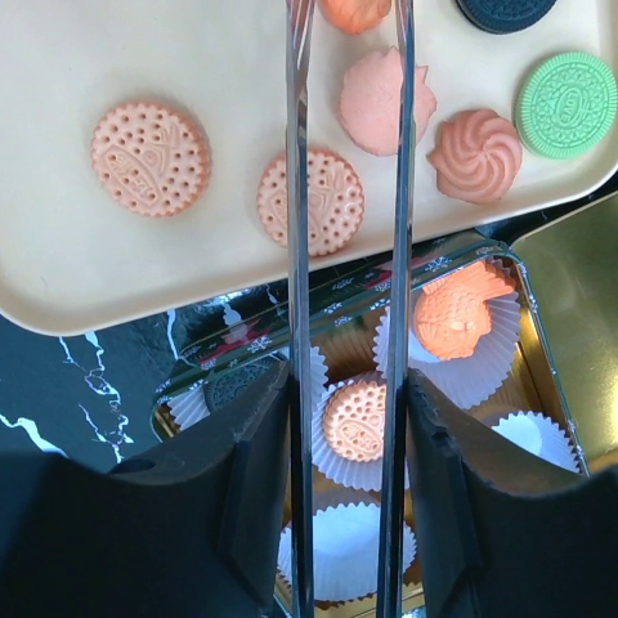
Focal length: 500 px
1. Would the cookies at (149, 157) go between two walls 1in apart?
No.
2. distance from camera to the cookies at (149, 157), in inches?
The cookies at (149, 157) sits about 8.3in away.
